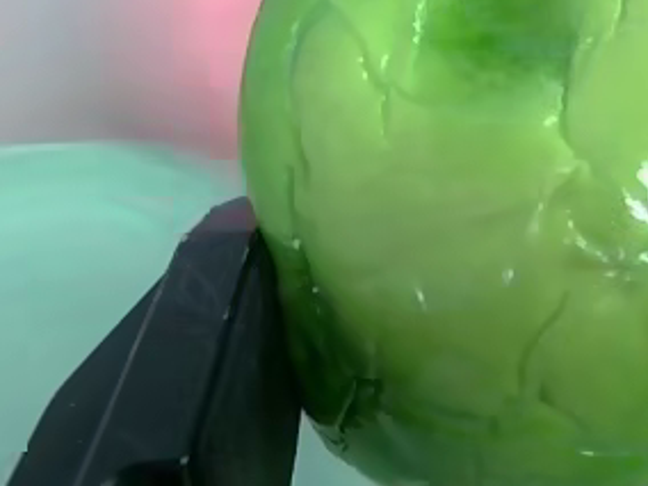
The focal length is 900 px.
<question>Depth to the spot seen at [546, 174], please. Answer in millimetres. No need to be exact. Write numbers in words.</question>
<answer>sixty-four millimetres</answer>
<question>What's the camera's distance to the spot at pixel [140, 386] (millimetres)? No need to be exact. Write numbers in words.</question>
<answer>sixty-eight millimetres</answer>
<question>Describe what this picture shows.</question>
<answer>A close-up of a shiny, wrinkled green object, possibly a vegetable or fruit, with a black gripper finger beside it and a blurry pale green surface and pink patch behind.</answer>
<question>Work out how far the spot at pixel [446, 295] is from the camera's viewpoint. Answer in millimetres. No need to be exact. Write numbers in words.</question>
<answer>sixty-eight millimetres</answer>
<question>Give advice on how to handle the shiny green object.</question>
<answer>Grip it gently but securely, since its glossy surface may be slippery and it could bruise.</answer>
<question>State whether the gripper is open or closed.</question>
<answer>Only one dark finger is in clear view, so it's hard to tell whether the gripper is open or closed.</answer>
